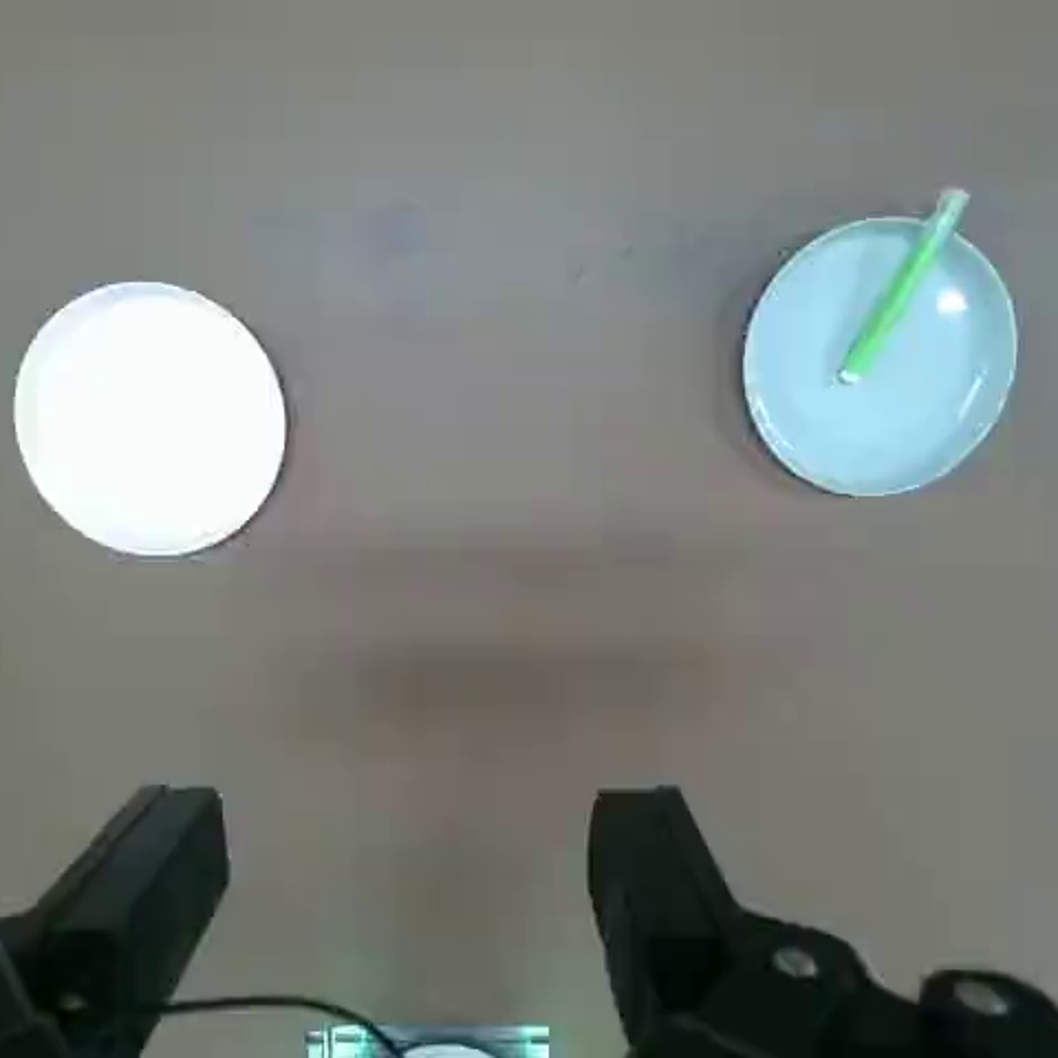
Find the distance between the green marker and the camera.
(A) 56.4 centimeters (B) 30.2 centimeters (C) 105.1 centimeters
A
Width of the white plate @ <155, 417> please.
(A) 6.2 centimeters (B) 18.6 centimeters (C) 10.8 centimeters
B
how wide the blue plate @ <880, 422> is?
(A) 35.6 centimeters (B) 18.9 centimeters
B
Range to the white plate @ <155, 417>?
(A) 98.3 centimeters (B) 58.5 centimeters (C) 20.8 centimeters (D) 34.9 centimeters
B
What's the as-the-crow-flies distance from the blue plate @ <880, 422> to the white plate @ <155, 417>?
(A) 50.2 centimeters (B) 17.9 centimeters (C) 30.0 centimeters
A
